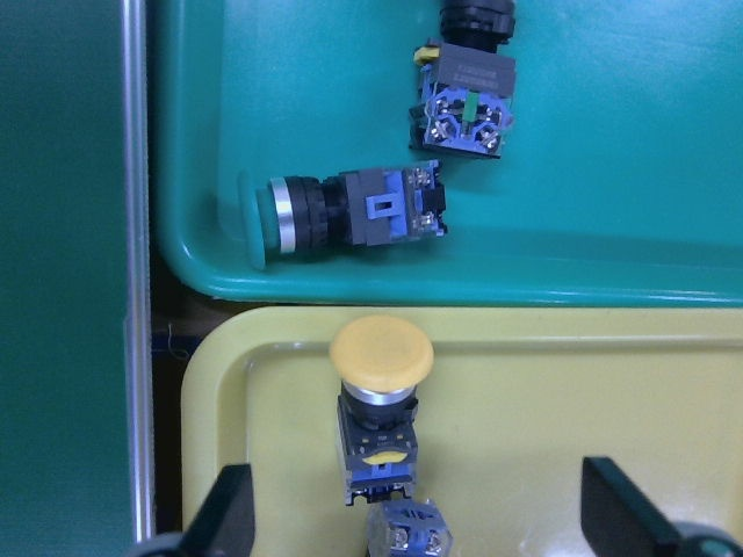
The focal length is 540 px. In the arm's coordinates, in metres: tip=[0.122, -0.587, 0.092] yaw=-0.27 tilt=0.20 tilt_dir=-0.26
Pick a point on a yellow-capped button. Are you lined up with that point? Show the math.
Yellow-capped button: at (377, 419)
Where the gripper would land: (383, 420)
Gap right in the image ~ -0.002 m
Gap up in the image ~ -0.001 m
Image right, in the arm's axes = (cos(yaw), sin(yaw)) = (cos(-0.27), sin(-0.27)) = (0.964, -0.267)
Image up, in the arm's axes = (-sin(yaw), cos(yaw)) = (0.267, 0.964)
Move = gap right * image right + gap up * image up = -0.002 * (0.964, -0.267) + (-0.001) * (0.267, 0.964) = (-0.002, 0.000) m
Target = tip + move = (0.122, -0.587) + (-0.002, 0.000) = (0.120, -0.587) m
Distance to move = sqrt((-0.002)**2 + 0.000**2) = 0.002 m
Lined up (within 0.02 m)? 0.002 < 0.02, so yes
